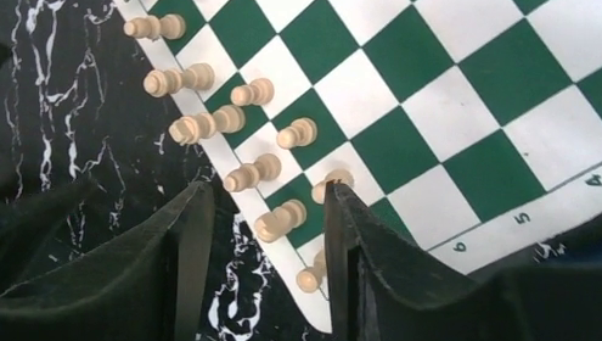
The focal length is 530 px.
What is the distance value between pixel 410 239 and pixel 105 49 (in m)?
0.253

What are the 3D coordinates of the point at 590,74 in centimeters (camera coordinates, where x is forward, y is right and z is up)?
(22.9, 12.7, 4.2)

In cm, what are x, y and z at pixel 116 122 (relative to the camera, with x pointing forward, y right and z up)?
(39.0, -13.8, 3.6)

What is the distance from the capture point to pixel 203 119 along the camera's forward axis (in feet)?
0.981

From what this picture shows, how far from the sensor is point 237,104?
298 mm

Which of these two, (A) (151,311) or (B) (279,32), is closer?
(A) (151,311)

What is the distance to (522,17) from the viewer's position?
23.6 cm

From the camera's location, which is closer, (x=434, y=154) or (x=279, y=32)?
(x=434, y=154)

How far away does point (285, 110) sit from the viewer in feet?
1.025

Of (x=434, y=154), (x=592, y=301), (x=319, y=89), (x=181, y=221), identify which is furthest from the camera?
(x=319, y=89)

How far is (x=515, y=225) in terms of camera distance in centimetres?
26.3

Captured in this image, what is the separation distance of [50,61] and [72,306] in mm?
405

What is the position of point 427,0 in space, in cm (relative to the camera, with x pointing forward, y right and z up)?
(25.4, 6.2, 8.3)

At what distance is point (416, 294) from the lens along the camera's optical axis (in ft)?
0.236

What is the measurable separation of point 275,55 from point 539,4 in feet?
0.469

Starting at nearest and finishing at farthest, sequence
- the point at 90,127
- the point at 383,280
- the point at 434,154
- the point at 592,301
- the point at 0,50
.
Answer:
the point at 592,301 < the point at 383,280 < the point at 0,50 < the point at 434,154 < the point at 90,127

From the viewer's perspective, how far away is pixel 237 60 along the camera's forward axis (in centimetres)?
32.0

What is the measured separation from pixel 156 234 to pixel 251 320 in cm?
28.4

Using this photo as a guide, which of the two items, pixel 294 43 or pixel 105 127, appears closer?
pixel 294 43

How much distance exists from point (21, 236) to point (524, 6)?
9.36 inches

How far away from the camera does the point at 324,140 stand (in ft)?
0.999

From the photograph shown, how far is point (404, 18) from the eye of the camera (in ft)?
0.861
